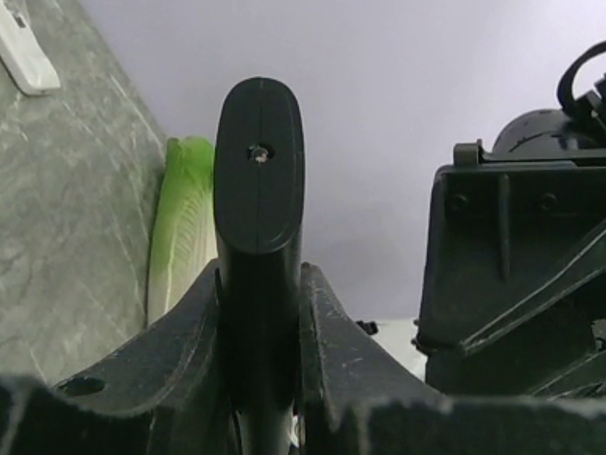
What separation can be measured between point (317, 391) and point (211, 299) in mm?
44

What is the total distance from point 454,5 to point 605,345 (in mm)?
591

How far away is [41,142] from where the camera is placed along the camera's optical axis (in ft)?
1.693

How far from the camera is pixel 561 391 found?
0.198m

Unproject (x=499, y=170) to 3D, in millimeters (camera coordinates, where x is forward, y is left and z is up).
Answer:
(216, -69, 20)

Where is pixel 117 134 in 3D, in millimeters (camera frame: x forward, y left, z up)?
(647, 198, 100)

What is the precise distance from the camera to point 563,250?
20.1cm

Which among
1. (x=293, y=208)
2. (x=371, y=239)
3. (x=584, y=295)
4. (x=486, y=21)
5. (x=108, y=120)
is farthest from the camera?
(x=371, y=239)

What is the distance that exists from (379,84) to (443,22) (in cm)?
10.4

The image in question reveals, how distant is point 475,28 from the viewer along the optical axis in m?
0.715

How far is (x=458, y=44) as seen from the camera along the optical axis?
2.371 ft

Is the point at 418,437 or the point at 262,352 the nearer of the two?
the point at 418,437

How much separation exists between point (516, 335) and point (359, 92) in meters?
0.581

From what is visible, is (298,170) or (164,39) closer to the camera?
(298,170)

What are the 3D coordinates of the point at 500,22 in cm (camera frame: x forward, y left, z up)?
(71.0, -23.3, 24.2)

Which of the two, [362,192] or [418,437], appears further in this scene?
[362,192]

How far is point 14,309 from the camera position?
406 millimetres

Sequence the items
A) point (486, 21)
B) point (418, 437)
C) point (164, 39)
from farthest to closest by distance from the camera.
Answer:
point (164, 39), point (486, 21), point (418, 437)

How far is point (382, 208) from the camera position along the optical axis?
803 mm

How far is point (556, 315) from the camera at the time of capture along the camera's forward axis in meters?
0.218

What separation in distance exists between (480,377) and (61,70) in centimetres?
54.6

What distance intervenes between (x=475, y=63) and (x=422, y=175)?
0.152m

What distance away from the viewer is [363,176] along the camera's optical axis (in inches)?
31.15
